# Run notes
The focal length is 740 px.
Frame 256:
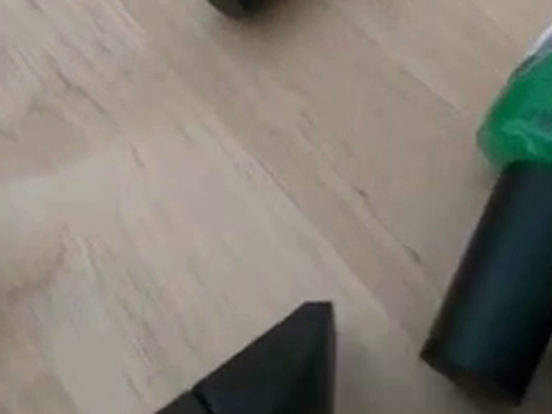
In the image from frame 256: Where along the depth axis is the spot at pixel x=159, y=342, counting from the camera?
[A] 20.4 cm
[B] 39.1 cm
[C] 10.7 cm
C

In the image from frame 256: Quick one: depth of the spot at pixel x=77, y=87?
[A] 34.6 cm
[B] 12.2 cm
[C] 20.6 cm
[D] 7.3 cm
B

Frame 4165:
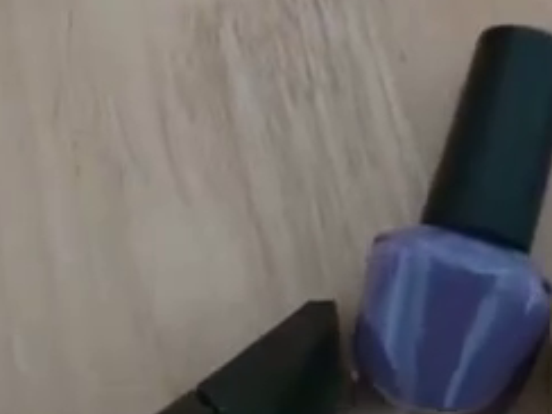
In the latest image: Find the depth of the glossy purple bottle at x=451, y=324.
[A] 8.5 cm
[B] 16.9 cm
A

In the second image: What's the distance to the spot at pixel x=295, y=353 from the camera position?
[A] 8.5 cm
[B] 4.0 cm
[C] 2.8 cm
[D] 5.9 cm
A

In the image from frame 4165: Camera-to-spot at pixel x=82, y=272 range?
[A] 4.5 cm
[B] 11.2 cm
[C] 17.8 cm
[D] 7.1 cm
B

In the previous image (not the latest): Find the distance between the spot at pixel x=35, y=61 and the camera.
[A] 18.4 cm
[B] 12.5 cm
B

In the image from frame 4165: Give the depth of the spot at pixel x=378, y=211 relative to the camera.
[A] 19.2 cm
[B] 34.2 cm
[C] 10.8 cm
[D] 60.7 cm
C

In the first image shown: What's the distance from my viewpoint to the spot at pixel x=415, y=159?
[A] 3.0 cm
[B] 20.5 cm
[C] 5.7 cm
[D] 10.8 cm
D

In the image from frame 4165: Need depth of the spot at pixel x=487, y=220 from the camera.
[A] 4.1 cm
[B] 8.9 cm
B

